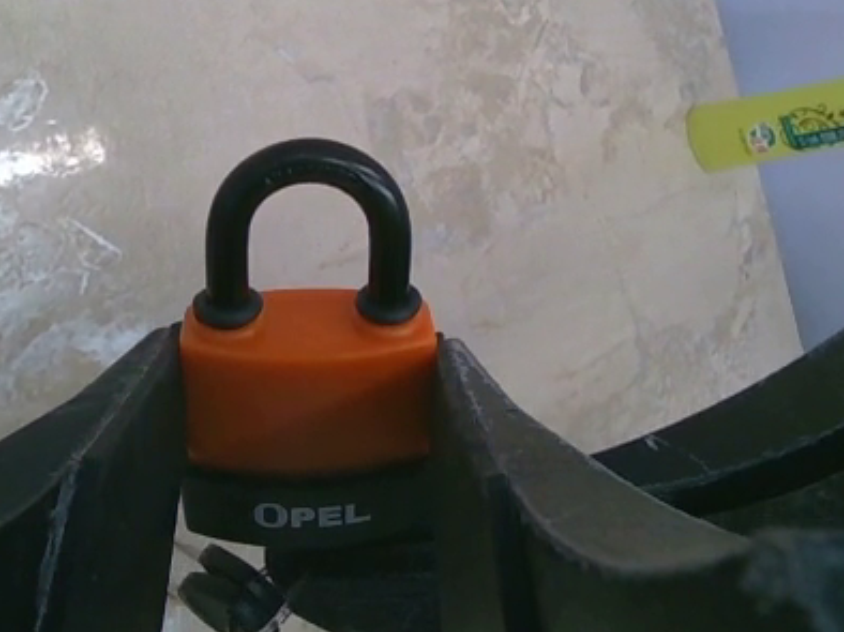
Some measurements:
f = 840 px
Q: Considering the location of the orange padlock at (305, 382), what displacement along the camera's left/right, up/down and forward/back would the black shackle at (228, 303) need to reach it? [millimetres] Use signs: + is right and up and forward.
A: 12, -12, -3
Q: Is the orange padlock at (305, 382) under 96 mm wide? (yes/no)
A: yes
